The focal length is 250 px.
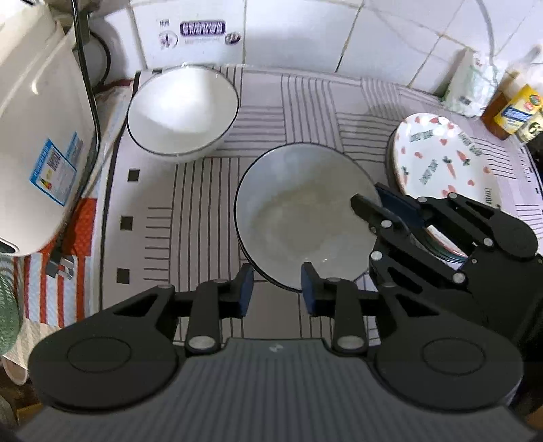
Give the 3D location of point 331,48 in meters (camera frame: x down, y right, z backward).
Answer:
(-0.242, 0.084, -0.314)

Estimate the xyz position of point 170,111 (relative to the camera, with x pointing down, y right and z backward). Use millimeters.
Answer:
(-118, -122, -267)

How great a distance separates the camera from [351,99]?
1.095ft

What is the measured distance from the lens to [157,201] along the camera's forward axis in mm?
252

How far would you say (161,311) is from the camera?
0.073m

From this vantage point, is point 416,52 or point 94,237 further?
point 416,52

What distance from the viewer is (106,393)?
3.6 centimetres

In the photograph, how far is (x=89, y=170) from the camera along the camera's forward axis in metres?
0.245

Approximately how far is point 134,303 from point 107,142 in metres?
0.272

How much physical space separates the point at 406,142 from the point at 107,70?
0.435 m

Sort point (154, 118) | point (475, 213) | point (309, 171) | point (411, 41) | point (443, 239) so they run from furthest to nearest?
point (411, 41)
point (154, 118)
point (443, 239)
point (309, 171)
point (475, 213)

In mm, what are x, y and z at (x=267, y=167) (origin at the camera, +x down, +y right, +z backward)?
(-33, -5, -188)

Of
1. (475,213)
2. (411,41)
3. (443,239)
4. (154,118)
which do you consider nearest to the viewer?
(475,213)

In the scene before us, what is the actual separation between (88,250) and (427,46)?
1.806 feet

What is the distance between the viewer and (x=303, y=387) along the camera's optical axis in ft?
0.149

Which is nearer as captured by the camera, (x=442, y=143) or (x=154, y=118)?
(x=154, y=118)

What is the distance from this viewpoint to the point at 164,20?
240 millimetres

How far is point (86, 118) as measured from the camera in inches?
8.84

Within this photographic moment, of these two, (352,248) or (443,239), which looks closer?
(352,248)

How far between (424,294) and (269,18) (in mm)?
343

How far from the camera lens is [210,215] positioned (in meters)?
0.256

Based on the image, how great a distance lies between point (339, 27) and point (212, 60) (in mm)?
190

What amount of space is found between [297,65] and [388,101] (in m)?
0.153
